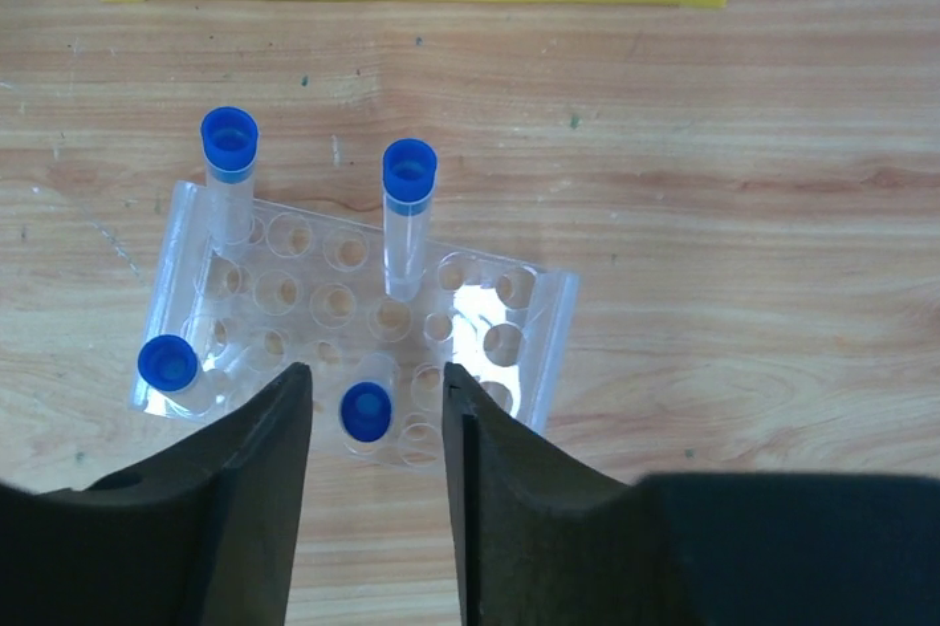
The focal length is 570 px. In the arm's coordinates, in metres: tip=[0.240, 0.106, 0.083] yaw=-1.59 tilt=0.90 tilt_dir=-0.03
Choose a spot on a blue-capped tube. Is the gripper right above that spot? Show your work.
Blue-capped tube: pixel (407, 268)
Where the gripper would land: (384, 361)
Error right in the image: about 0.008 m
Error up in the image: about 0.034 m
Image right, in the arm's axes = (cos(yaw), sin(yaw)) = (cos(-1.59), sin(-1.59)) = (-0.019, -1.000)
Image up, in the arm's axes = (-sin(yaw), cos(yaw)) = (1.000, -0.019)
Move = error right * image right + error up * image up = 0.008 * (-0.019, -1.000) + 0.034 * (1.000, -0.019) = (0.034, -0.009) m
Target = tip + move = (0.240, 0.106) + (0.034, -0.009) = (0.274, 0.097) m
Length of the move = sqrt(0.034^2 + (-0.009)^2) = 0.035 m
Lined up (within 0.02 m)? 0.035 >= 0.02, so no
